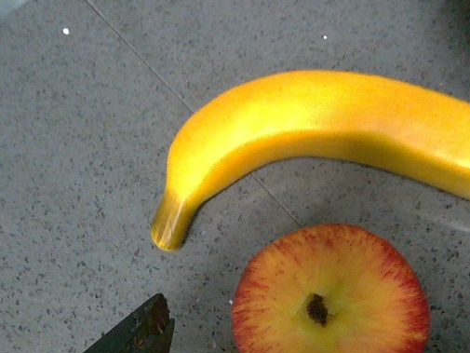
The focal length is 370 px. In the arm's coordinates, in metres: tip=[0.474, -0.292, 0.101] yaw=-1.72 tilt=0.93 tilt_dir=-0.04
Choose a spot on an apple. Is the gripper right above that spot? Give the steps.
Apple: at (331, 313)
Spot straight below the gripper: (317, 306)
Offset right in the picture ≈ 0.004 m
Offset up in the picture ≈ -0.001 m
Picture right, in the arm's axes = (cos(yaw), sin(yaw)) = (cos(-1.72), sin(-1.72)) = (-0.149, -0.989)
Picture up, in the arm's axes = (-sin(yaw), cos(yaw)) = (0.989, -0.149)
Move = offset right × picture right + offset up × picture up = 0.004 × (-0.149, -0.989) + (-0.001) × (0.989, -0.149) = (-0.002, -0.004) m
Goal = tip + move = (0.474, -0.292) + (-0.002, -0.004) = (0.472, -0.296) m
Length of the move = √((-0.002)² + (-0.004)²) = 0.004 m
Lined up (within 0.02 m)? 0.004 < 0.02, so yes
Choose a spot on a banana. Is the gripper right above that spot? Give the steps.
Banana: at (408, 129)
Spot straight below the gripper: (317, 306)
Offset right in the picture ≈ 0.039 m
Offset up in the picture ≈ 0.077 m
Picture right, in the arm's axes = (cos(yaw), sin(yaw)) = (cos(-1.72), sin(-1.72)) = (-0.149, -0.989)
Picture up, in the arm's axes = (-sin(yaw), cos(yaw)) = (0.989, -0.149)
Move = offset right × picture right + offset up × picture up = 0.039 × (-0.149, -0.989) + 0.077 × (0.989, -0.149) = (0.070, -0.050) m
Goal = tip + move = (0.474, -0.292) + (0.070, -0.050) = (0.544, -0.342) m
Length of the move = √(0.070² + (-0.050)²) = 0.086 m
Lined up (within 0.02 m)? 0.086 ≥ 0.02, so no
